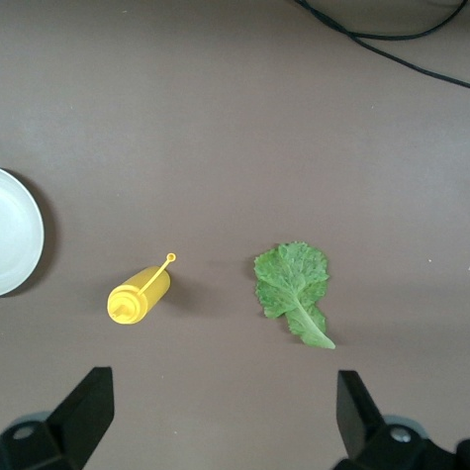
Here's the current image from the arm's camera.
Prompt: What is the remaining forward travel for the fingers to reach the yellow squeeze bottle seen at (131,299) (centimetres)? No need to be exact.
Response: About 27 centimetres.

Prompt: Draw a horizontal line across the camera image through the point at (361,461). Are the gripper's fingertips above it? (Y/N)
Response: Y.

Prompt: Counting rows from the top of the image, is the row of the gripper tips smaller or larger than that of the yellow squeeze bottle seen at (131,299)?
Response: The row number is larger for the gripper tips.

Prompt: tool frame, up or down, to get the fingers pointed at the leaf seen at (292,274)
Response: Move the gripper down.

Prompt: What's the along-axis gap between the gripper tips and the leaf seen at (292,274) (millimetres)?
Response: Around 404 millimetres to go.

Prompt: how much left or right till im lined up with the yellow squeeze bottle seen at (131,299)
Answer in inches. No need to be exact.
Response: Maybe 5 inches to the left.

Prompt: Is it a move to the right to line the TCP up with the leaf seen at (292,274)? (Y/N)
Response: Y

